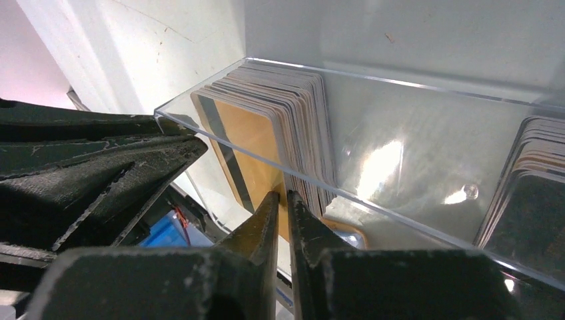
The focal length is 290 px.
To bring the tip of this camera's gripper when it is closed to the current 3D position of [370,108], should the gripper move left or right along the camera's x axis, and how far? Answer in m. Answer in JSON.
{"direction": "right", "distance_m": 0.040}

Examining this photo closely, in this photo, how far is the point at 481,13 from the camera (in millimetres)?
84

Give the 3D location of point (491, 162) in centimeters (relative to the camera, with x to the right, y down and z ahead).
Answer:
(8.0, 0.0, 11.0)

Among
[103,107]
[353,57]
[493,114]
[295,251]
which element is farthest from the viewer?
[103,107]

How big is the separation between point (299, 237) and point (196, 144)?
3.31 inches

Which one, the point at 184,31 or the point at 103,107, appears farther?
the point at 103,107

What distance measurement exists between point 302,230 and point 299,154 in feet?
0.15

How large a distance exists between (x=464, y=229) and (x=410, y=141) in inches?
2.16

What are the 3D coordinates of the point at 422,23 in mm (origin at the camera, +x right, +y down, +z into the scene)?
(46, -47, 96)

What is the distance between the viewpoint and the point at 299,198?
5.09 inches

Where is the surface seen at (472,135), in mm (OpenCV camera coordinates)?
(71, -10, 109)

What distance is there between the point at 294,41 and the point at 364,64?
0.04m

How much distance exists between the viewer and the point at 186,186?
0.44 m

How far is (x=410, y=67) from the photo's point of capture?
0.11m

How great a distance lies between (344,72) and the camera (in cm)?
12.8

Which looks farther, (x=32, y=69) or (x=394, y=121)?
(x=32, y=69)

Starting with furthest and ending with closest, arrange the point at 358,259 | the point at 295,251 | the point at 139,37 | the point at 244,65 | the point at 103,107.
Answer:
the point at 103,107, the point at 139,37, the point at 244,65, the point at 295,251, the point at 358,259

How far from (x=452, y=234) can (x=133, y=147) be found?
162 millimetres

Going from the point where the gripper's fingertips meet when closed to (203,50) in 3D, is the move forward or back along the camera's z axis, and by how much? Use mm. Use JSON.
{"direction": "forward", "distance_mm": 38}

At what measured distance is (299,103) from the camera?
0.12m

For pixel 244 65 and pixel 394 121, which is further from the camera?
pixel 244 65

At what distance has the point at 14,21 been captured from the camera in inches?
18.15

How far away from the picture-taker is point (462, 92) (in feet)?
0.33

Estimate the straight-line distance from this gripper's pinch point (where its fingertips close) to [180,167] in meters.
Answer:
0.06

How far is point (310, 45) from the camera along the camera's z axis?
131 millimetres

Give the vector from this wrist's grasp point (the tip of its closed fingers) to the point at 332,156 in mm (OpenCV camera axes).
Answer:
(27, -20, 13)
